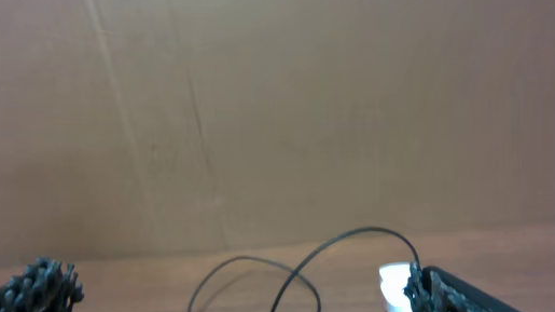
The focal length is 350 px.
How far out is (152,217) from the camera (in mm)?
695

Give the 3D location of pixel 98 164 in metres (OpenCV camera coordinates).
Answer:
(-0.355, 0.017, 0.664)

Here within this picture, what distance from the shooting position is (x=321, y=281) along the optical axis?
22.98 inches

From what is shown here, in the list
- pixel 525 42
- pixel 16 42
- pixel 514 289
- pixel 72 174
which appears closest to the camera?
pixel 514 289

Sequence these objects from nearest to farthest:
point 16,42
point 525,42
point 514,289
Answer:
point 514,289, point 525,42, point 16,42

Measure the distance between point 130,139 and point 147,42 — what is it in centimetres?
18.3

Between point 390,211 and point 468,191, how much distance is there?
13.5 cm

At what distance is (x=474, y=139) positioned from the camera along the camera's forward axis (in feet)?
2.000

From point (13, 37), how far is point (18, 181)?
30.5 centimetres

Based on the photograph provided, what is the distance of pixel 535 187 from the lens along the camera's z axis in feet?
2.086

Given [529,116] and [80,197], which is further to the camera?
[80,197]

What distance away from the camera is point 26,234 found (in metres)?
0.755

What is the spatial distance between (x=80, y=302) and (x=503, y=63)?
2.692 feet

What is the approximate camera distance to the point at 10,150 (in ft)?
2.225

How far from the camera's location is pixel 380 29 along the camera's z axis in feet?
1.814

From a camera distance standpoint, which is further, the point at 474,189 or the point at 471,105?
the point at 474,189

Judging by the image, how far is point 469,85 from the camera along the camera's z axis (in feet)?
1.900

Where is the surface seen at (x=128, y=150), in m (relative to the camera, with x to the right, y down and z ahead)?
(-0.286, -0.010, 0.648)

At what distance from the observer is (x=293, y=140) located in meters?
0.624

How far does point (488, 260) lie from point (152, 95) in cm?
61.6

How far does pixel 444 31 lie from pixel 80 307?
2.510 ft

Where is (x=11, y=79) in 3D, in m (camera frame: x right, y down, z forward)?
(-0.508, -0.146, 0.620)

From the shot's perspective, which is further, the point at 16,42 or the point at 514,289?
the point at 16,42
